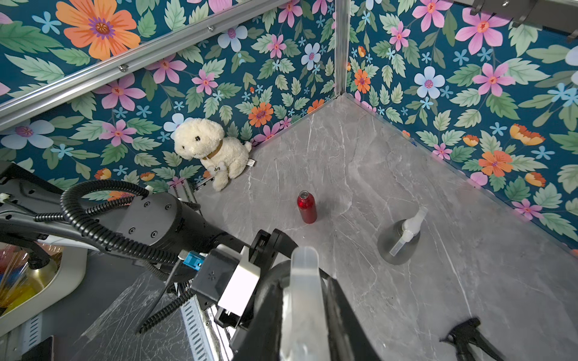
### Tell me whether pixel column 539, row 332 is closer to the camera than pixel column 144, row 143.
yes

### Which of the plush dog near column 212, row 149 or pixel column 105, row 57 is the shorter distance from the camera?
pixel column 105, row 57

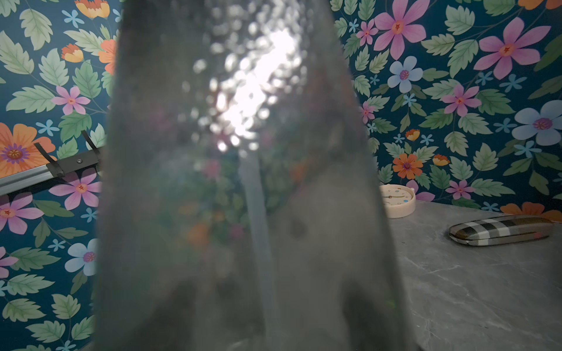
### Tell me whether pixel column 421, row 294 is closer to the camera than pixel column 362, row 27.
yes

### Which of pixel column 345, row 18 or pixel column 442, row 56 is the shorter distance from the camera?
pixel column 442, row 56

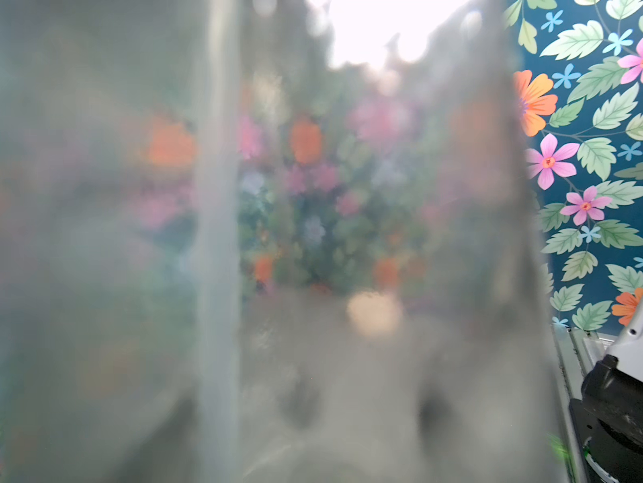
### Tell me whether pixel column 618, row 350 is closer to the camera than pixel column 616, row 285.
yes

